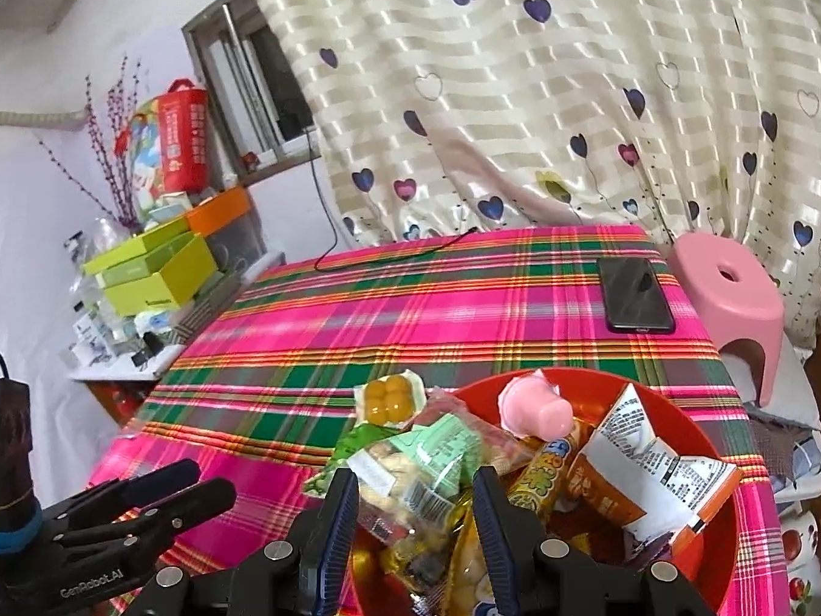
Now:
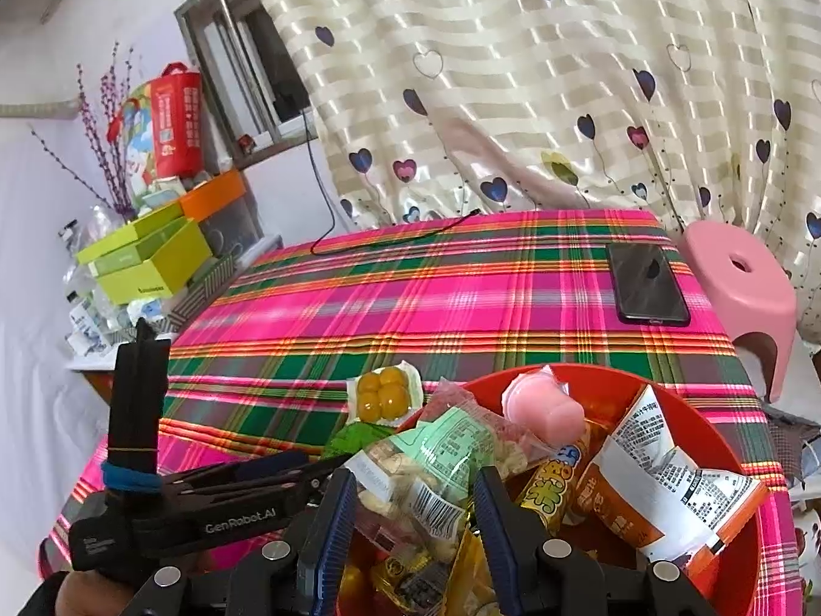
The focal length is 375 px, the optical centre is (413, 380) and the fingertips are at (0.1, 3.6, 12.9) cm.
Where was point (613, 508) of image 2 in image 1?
[600, 491]
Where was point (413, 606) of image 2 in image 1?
[420, 585]
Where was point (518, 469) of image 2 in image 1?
[503, 470]
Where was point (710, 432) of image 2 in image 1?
[689, 425]
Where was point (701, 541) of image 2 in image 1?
[683, 520]
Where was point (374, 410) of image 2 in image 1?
[381, 414]
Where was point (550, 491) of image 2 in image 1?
[542, 477]
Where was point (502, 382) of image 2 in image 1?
[498, 385]
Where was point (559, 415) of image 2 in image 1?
[550, 411]
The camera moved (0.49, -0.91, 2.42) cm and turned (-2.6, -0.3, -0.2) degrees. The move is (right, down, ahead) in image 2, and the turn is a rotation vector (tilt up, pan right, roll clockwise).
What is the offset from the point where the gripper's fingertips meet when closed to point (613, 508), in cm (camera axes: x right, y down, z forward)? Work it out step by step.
In image 1: (600, 491)
Lens distortion: too large to triangulate
Depth ≈ 14.4 cm
Right of the camera ≈ 9.0 cm
Down from the camera ≈ 5.8 cm
Offset = (right, down, depth) - fingertips = (9.0, 5.8, 14.4) - (0.1, 3.6, 12.9) = (8.9, 2.2, 1.5) cm
If I closed now, would that point be between the fingertips? no
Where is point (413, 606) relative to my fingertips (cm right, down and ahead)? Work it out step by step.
In image 1: (420, 585)
Lens distortion: too large to triangulate
Depth ≈ 16.3 cm
Right of the camera ≈ 0.0 cm
Down from the camera ≈ 11.3 cm
Offset = (right, down, depth) - fingertips = (0.0, 11.3, 16.3) - (0.1, 3.6, 12.9) = (-0.1, 7.7, 3.4) cm
If I closed now, would that point be between the fingertips? no
